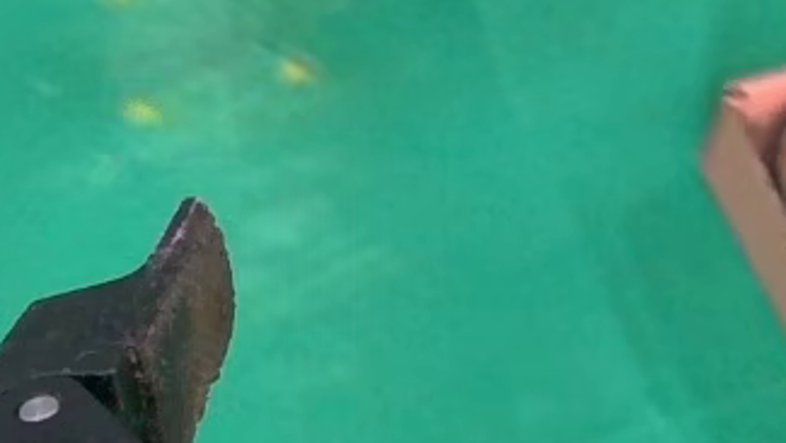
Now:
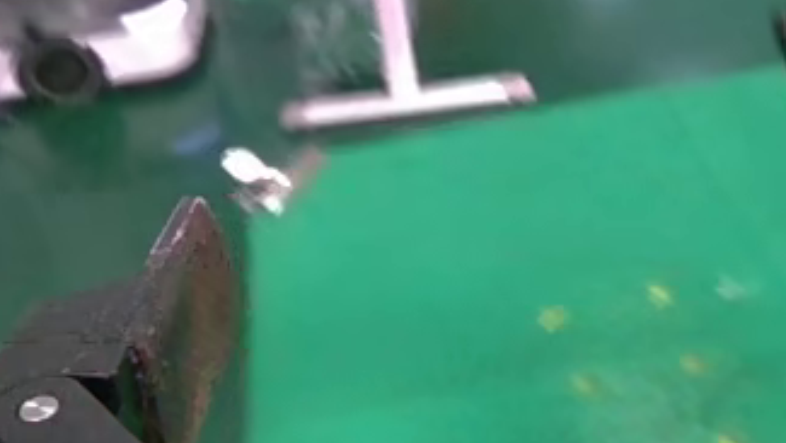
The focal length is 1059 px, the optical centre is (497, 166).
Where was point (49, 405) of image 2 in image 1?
on the gripper
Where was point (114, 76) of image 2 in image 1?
out of view
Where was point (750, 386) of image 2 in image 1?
out of view
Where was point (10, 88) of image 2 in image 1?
out of view
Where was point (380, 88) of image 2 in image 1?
out of view
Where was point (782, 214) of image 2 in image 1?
out of view
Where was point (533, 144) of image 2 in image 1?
out of view
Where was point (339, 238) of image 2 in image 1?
out of view
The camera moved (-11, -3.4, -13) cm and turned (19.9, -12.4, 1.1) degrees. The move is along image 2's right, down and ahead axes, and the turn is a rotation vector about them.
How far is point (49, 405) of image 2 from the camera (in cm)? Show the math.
Same point in image 1: it moves with the camera, so can't triangulate
Depth by eye ≈ 9.8 cm
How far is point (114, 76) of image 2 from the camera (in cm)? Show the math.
Same point in image 1: out of view, so can't triangulate
Depth by eye ≈ 243.6 cm
